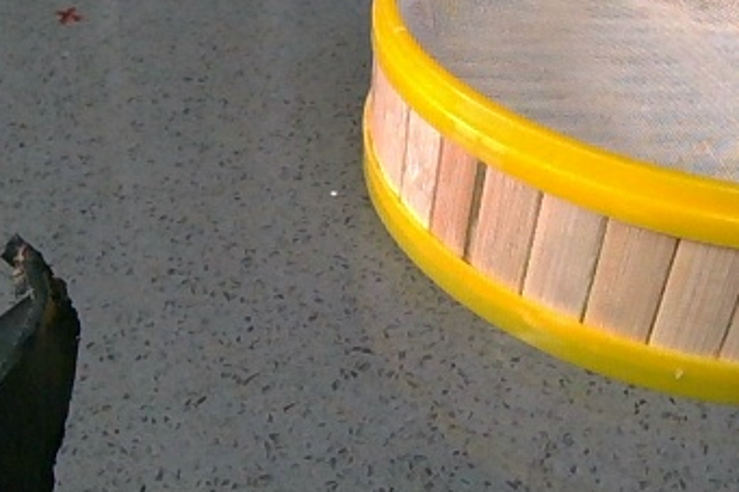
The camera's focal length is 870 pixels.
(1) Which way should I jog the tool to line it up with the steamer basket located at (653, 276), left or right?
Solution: Right.
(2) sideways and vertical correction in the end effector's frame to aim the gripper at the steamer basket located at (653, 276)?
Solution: Right by 0.068 m, down by 0.072 m.
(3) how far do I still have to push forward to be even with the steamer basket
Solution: 0.094 m.
